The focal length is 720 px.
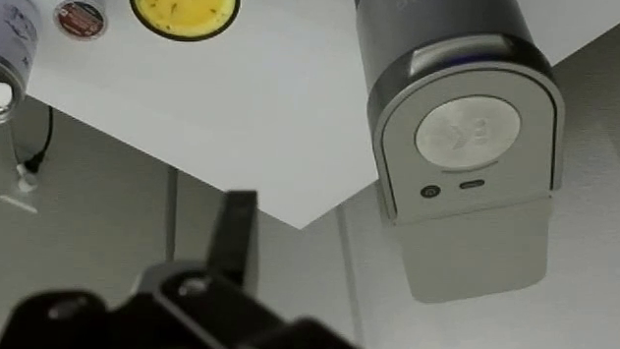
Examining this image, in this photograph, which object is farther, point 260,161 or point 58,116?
point 58,116

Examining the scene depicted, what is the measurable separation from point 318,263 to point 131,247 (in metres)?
0.361

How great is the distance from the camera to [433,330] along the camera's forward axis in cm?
102.0

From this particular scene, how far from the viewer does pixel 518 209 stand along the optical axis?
49.6 cm

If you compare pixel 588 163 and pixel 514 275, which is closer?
pixel 514 275

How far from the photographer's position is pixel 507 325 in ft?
3.093

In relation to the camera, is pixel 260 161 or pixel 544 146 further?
pixel 260 161

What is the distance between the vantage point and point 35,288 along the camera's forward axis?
1188 millimetres

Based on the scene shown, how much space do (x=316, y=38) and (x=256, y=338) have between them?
68.9 centimetres

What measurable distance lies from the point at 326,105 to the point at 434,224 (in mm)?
370

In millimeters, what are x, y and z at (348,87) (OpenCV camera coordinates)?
(44, -100, 827)

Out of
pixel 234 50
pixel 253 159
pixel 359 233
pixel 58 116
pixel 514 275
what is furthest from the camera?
pixel 58 116

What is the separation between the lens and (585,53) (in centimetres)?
101.1

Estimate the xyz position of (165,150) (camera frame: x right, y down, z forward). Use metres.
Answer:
(-0.179, -0.030, 0.896)

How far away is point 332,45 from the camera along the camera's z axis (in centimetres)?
77.5

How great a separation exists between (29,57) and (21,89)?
0.038 metres

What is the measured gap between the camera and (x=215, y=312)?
110 millimetres

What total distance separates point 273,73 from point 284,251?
0.564 m

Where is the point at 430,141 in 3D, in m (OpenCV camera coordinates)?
(0.071, -0.020, 0.424)

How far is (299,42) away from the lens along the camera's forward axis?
0.769 meters

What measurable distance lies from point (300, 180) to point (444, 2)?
0.554 meters

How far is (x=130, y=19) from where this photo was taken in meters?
0.727

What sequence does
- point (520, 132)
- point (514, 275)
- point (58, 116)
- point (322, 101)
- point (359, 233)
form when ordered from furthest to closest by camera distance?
point (58, 116) → point (359, 233) → point (322, 101) → point (514, 275) → point (520, 132)
